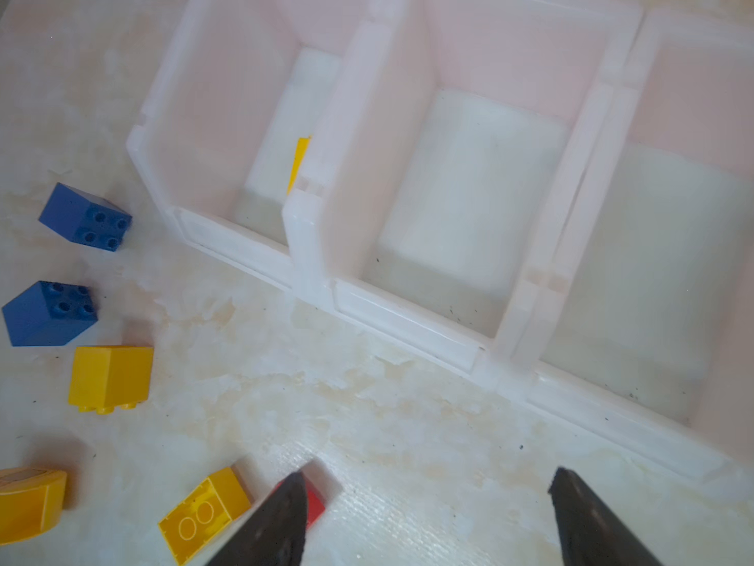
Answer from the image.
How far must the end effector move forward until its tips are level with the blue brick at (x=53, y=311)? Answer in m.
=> The approach-axis offset between the TCP and the blue brick at (x=53, y=311) is 0.166 metres.
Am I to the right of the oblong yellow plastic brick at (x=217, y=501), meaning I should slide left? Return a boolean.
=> true
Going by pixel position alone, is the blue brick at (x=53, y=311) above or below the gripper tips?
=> In the image, the blue brick at (x=53, y=311) is above the gripper tips.
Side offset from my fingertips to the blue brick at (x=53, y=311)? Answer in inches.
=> Taken left-right from the claw, the blue brick at (x=53, y=311) is located 10.9 inches left.
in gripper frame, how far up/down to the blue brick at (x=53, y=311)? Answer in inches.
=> The up/down offset of the blue brick at (x=53, y=311) from the tool axis, in the end effector's frame, is 1.5 inches down.
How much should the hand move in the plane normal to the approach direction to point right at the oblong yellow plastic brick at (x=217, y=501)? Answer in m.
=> Aligning the claw with the oblong yellow plastic brick at (x=217, y=501) in gripper coordinates takes 0.135 metres left and 0.127 metres down.
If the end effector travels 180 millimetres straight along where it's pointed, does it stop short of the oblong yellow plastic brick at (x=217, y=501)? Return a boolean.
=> false
